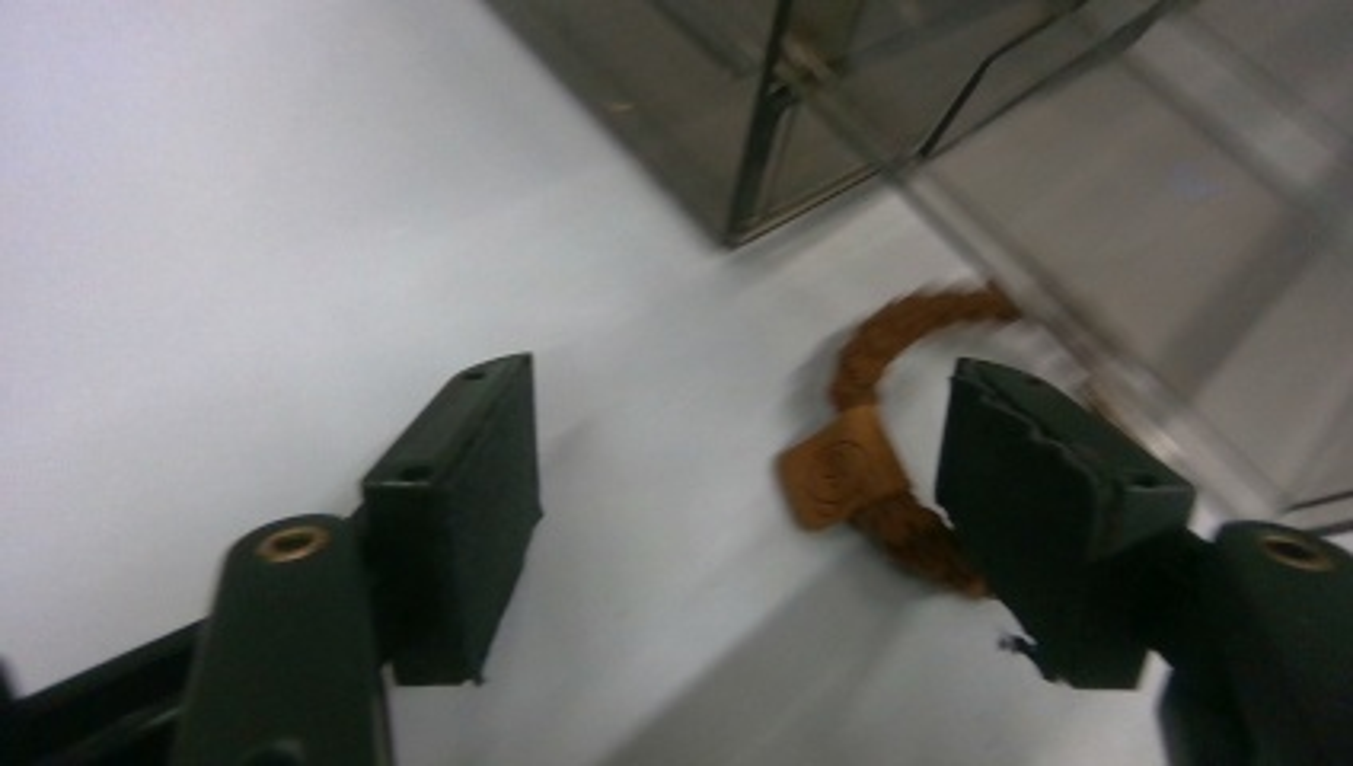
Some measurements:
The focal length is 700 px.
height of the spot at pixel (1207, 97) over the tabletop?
about 0.0 centimeters
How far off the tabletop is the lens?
about 10.0 centimeters
